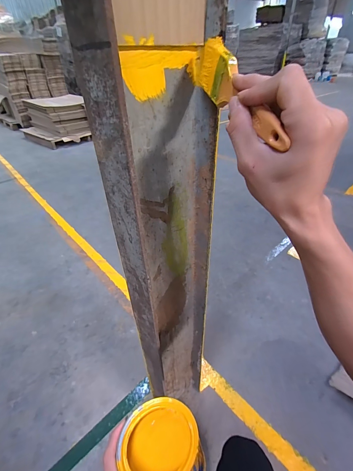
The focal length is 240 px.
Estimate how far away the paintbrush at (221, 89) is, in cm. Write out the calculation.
Edges: (204, 43), (286, 152)
Physical span across the line of sight ≈ 13.4 cm
Span in the image = √((286 − 204)² + (152 − 43)²) = 136 px
Distance from the camera = focal length × physical span ÷ span in the image = 240 × 13.4 ÷ 136 = 23.6 cm
